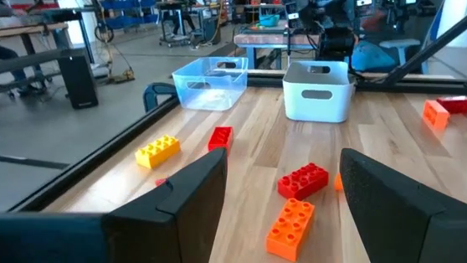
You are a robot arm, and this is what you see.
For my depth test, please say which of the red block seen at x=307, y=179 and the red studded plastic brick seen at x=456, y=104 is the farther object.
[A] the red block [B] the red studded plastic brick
B
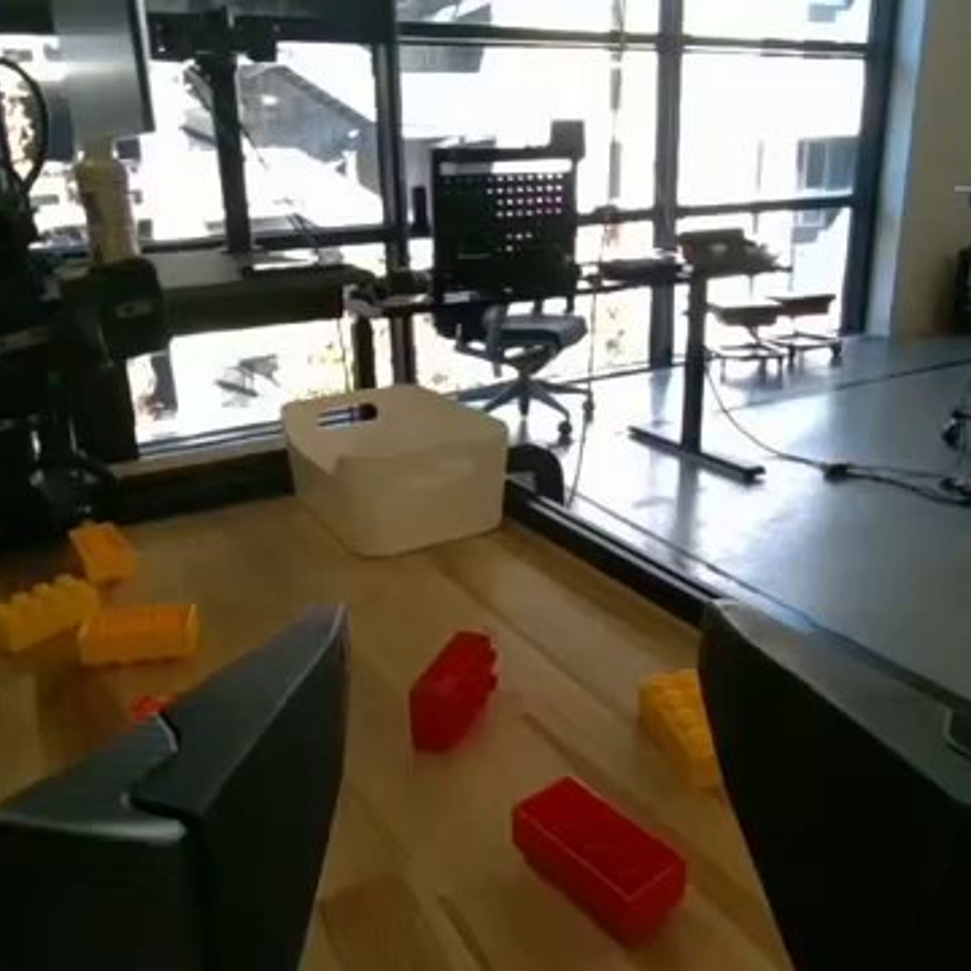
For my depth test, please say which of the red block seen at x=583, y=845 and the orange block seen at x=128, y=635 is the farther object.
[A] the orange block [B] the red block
A
